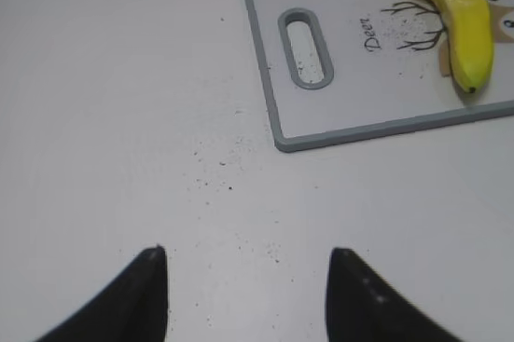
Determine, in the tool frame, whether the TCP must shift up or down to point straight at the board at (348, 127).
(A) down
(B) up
(A) down
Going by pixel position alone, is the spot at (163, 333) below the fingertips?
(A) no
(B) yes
(B) yes
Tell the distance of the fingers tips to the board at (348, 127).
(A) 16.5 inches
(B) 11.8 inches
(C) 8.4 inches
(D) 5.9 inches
(B) 11.8 inches
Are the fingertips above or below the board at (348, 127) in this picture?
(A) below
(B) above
(A) below
